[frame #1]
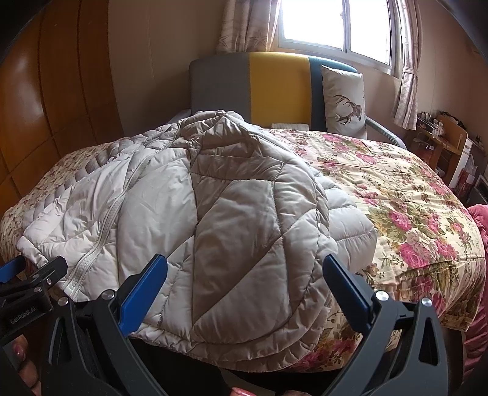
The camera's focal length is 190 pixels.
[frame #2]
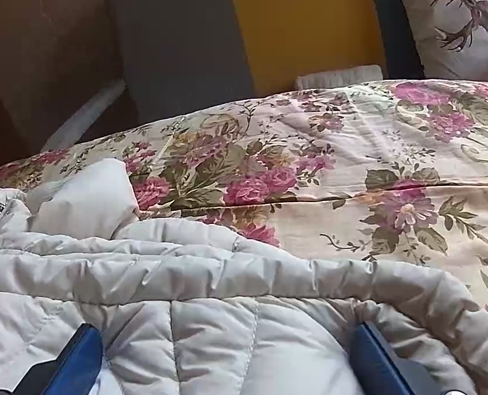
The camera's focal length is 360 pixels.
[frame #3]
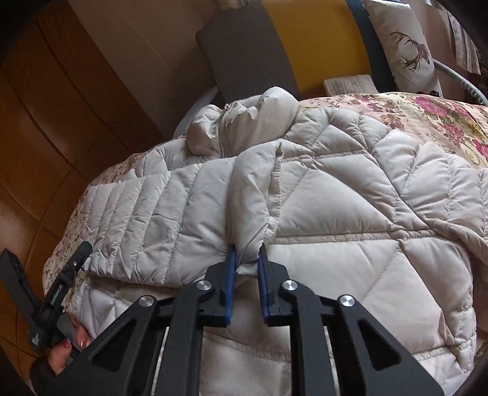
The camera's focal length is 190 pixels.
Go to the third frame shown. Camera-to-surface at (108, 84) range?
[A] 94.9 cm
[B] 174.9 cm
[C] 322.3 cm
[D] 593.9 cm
[A] 94.9 cm
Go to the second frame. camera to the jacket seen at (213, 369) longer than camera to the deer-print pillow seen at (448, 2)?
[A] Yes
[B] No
[B] No
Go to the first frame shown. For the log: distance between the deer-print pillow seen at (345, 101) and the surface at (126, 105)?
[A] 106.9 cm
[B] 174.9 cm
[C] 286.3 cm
[B] 174.9 cm
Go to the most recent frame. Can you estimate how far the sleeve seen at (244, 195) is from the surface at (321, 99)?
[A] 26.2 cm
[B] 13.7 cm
[A] 26.2 cm
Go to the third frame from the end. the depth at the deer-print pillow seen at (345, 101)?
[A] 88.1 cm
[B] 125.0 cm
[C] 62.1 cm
[A] 88.1 cm
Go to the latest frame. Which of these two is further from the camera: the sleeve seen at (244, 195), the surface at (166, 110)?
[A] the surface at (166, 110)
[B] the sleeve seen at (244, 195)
[A] the surface at (166, 110)
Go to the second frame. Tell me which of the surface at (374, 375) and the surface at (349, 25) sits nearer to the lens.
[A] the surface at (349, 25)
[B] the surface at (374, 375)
[B] the surface at (374, 375)
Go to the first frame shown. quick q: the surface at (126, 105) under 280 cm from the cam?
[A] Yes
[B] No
[A] Yes
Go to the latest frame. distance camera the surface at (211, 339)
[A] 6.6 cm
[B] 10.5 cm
[B] 10.5 cm
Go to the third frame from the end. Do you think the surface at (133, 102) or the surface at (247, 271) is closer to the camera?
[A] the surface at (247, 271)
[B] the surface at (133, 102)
[A] the surface at (247, 271)
